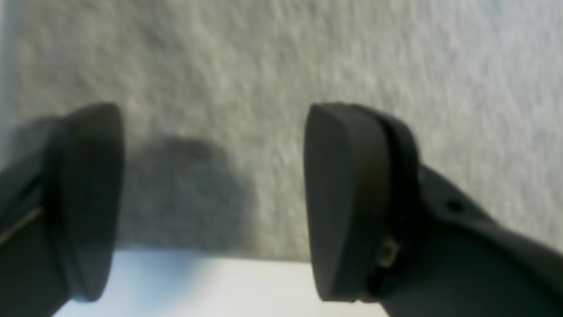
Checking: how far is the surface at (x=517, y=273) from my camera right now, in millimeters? It's 66 millimeters away.
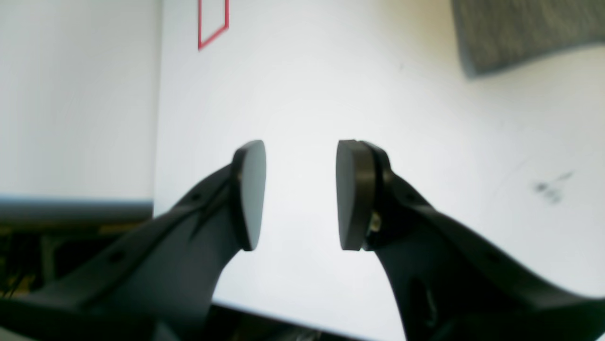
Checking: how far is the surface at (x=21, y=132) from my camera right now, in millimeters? It's 372 millimeters away.
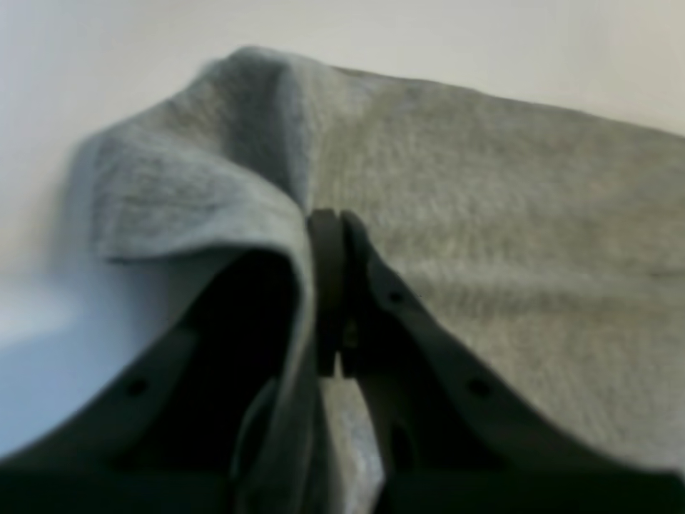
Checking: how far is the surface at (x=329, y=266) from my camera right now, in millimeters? It's 98 millimeters away.
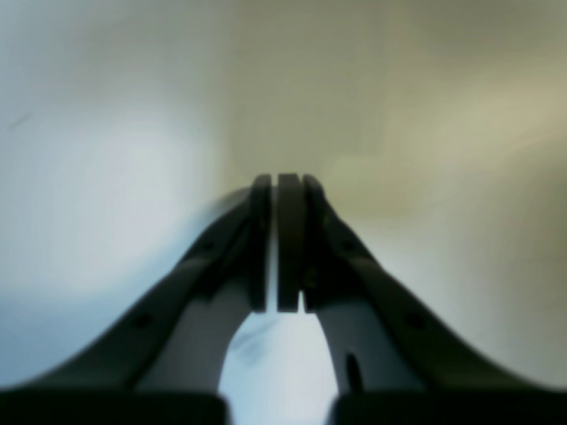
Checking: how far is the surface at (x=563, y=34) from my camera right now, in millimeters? It's 112 millimeters away.
